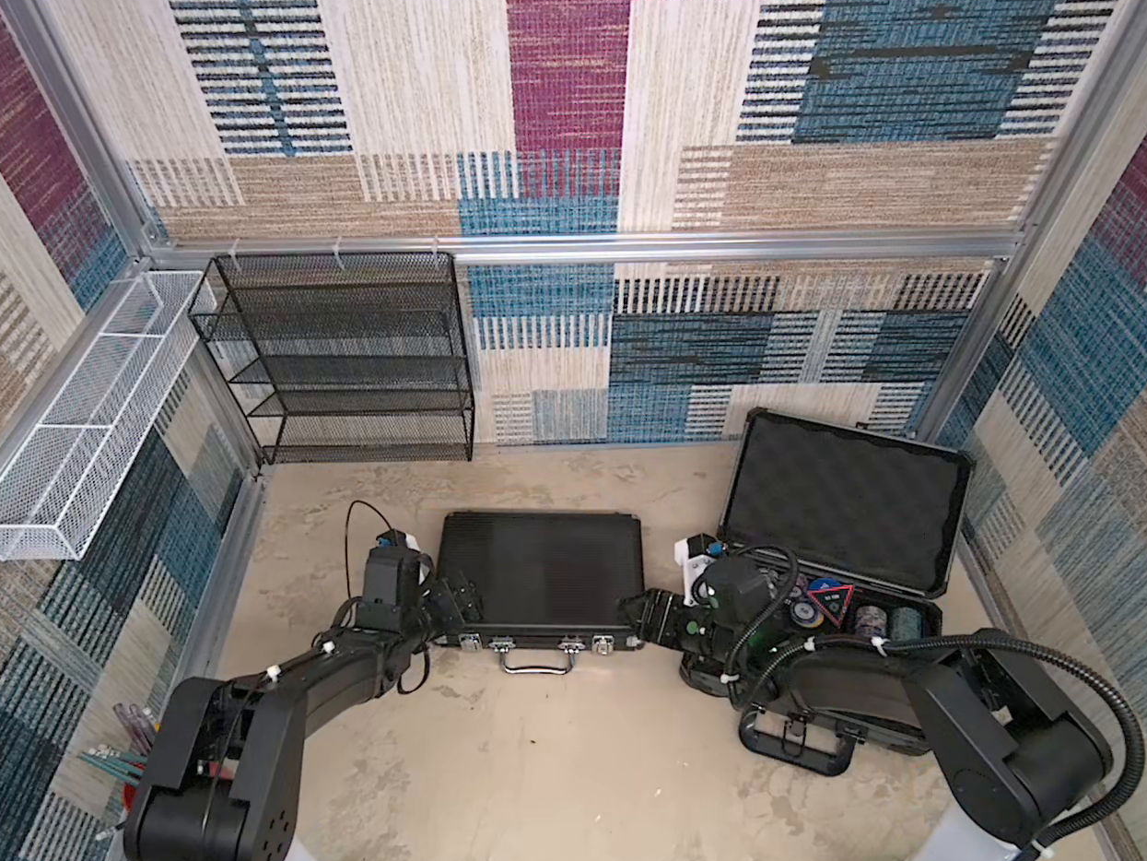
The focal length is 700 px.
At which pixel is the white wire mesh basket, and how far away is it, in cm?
(52, 495), 71.9 cm
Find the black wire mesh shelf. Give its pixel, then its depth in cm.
(331, 356), 111.8 cm
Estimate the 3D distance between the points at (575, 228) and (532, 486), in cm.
41.3
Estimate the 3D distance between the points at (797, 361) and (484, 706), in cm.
74.3
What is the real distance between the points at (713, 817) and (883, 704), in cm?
34.0
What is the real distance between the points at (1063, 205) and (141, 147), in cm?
116.8
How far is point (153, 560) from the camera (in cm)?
97.6
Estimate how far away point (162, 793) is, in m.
0.47
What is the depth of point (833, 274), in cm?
102.4
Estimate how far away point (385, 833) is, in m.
0.83
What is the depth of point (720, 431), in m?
1.26
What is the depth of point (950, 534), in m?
0.99
